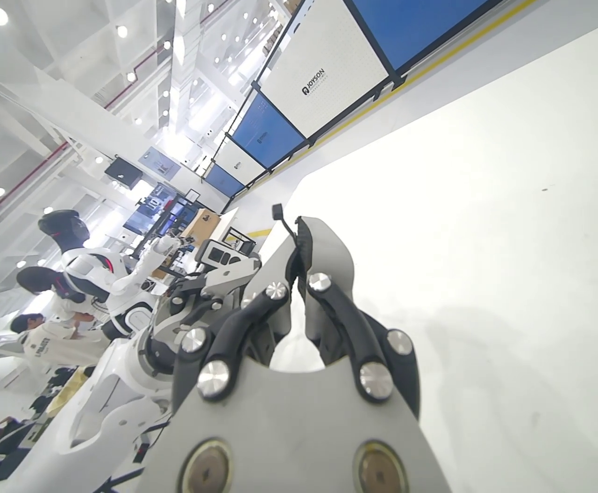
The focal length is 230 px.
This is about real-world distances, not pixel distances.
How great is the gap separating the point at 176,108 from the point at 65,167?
2.883m

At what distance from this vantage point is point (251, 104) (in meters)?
2.879

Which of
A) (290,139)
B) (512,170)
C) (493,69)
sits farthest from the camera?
(290,139)

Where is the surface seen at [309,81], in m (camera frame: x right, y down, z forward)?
(0.082, -1.711, 2.348)

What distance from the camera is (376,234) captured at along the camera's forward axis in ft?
1.037

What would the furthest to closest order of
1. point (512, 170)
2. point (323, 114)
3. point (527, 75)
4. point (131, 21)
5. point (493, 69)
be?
point (131, 21), point (323, 114), point (493, 69), point (527, 75), point (512, 170)

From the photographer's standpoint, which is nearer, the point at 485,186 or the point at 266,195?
the point at 485,186

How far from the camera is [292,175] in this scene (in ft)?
9.309

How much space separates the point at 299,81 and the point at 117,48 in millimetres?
5226

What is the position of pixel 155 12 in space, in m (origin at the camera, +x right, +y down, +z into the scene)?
(-3.191, -4.799, 4.477)

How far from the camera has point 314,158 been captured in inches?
101.58

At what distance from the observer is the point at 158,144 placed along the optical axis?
5385 millimetres

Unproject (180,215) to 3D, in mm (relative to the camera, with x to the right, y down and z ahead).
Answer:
(-1891, -301, 3237)

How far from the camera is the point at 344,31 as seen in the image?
1877mm

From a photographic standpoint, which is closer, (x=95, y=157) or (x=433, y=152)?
(x=433, y=152)

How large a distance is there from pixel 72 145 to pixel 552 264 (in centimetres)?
752.9

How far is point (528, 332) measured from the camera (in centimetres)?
15.0

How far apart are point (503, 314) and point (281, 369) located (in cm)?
26.9

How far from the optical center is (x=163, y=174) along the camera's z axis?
4867 mm

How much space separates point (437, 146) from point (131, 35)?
7.206 m

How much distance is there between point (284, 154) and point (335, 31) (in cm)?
172.8

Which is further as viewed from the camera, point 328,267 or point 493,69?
point 493,69

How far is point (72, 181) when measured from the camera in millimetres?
4792
